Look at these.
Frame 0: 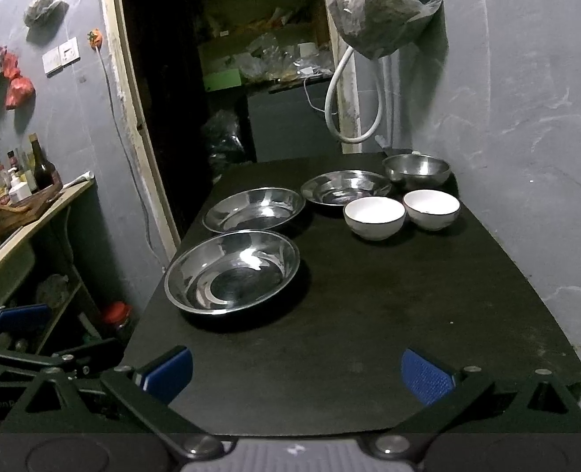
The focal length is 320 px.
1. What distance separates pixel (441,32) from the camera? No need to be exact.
around 47 cm
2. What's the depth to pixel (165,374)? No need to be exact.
around 10 cm
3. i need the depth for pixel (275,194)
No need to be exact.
around 57 cm
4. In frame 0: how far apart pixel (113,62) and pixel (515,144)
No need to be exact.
around 116 cm
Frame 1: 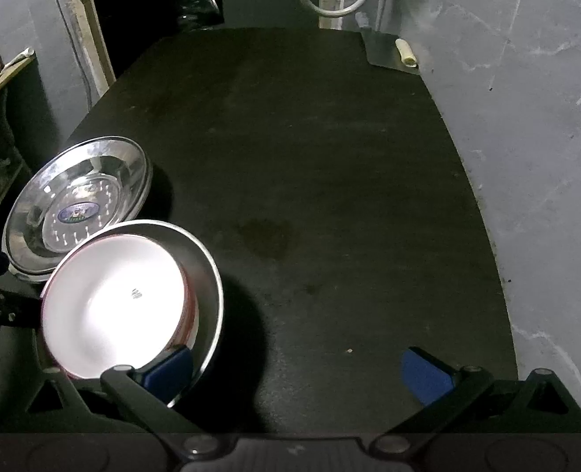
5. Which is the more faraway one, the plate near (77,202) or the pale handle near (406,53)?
the pale handle
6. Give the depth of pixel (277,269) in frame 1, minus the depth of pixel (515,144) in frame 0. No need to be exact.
-10 cm
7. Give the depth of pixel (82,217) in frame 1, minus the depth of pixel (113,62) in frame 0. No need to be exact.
-64 cm
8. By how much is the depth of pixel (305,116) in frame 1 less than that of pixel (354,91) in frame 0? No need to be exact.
61 cm
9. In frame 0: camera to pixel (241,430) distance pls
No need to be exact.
around 23 cm
